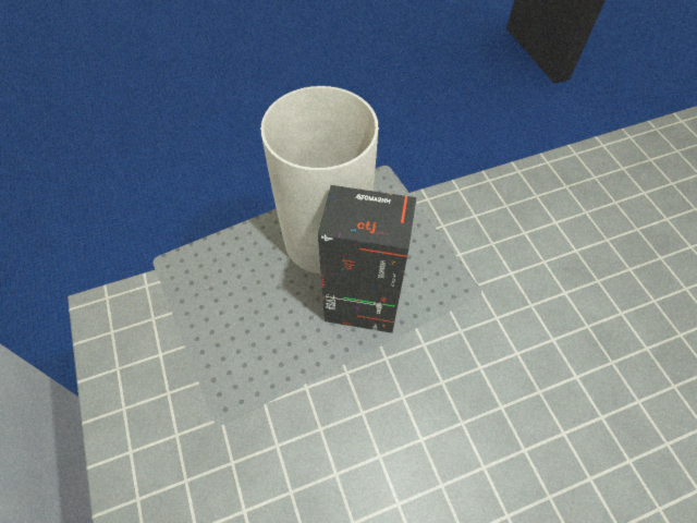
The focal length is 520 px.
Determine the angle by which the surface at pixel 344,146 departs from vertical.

1°

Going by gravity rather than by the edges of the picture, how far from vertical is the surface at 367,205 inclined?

90°

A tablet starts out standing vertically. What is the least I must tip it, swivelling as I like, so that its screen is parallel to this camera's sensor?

59°

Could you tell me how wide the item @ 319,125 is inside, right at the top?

12 cm

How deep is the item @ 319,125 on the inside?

22 cm

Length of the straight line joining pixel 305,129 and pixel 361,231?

21 cm

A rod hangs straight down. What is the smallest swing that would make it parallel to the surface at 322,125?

0°

